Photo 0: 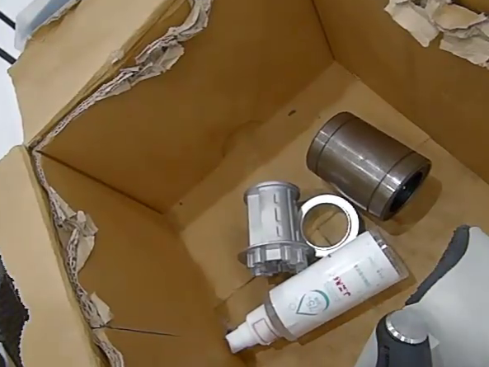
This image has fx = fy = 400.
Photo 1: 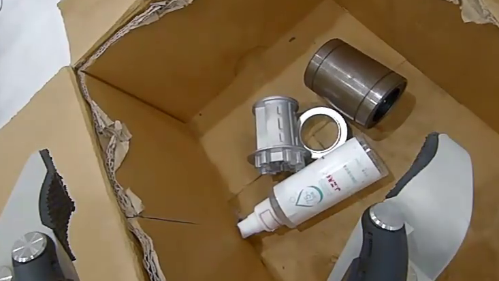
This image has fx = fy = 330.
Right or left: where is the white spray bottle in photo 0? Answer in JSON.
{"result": "right"}

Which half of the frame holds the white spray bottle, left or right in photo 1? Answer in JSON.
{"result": "right"}

